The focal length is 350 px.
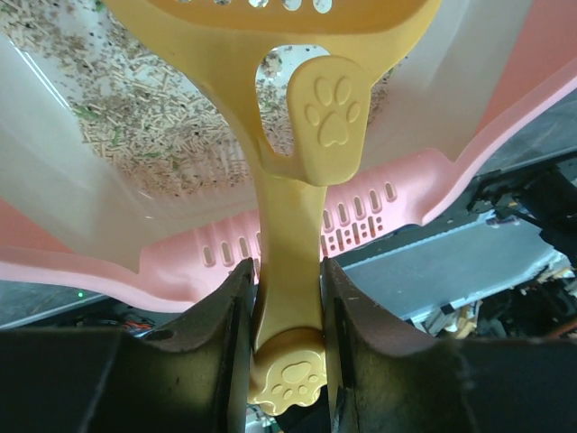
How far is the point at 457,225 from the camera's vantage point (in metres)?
0.54

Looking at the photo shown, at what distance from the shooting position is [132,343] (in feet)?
0.12

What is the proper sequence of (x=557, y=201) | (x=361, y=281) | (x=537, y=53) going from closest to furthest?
(x=537, y=53) → (x=557, y=201) → (x=361, y=281)

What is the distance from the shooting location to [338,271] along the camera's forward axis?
0.12 meters

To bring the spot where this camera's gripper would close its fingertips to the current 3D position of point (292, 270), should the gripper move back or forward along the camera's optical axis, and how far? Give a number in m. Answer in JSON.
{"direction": "back", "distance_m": 0.032}

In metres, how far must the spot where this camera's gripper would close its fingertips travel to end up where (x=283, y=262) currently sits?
0.03

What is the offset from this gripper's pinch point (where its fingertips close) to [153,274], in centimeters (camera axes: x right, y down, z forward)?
(-8.3, 1.5, 6.6)

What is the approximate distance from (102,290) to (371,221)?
0.18m

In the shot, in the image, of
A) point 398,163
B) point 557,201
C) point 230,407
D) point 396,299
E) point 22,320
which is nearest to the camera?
point 230,407

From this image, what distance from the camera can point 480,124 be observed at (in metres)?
0.21

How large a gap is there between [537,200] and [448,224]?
118mm

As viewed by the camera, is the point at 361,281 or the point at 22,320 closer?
the point at 22,320

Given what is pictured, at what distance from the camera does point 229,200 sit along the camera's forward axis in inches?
12.56

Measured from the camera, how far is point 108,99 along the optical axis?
0.22 m

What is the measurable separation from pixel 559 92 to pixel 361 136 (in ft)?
0.41

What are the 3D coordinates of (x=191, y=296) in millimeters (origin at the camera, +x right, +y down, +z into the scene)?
(-68, 52, 235)

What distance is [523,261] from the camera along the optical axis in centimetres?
82.8

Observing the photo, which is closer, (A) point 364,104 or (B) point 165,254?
(A) point 364,104

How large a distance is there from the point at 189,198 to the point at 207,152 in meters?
0.05

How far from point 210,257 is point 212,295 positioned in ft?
0.45

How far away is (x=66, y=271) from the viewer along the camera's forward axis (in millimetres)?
147

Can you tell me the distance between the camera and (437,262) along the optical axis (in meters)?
0.63

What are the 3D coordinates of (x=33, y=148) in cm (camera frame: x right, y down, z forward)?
(-15.8, -4.2, 21.2)

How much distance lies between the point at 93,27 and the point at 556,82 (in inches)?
9.01

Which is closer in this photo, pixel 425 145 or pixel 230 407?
pixel 230 407

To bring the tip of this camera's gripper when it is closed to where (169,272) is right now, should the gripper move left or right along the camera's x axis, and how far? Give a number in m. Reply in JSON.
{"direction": "left", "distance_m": 0.077}

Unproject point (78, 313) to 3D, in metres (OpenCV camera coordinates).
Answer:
(-0.229, 0.102, 0.372)
